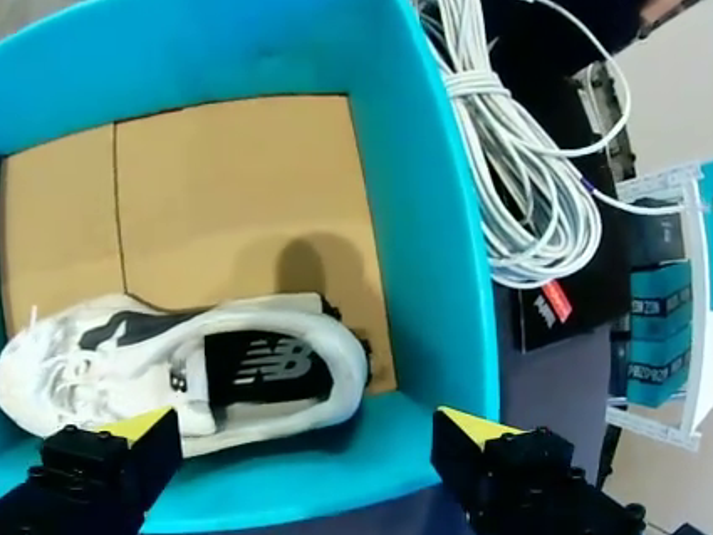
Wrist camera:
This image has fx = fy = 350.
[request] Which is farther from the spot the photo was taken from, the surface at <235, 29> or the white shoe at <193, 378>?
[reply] surface at <235, 29>
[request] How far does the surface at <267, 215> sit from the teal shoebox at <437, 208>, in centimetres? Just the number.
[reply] 14
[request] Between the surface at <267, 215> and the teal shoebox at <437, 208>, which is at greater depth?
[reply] surface at <267, 215>
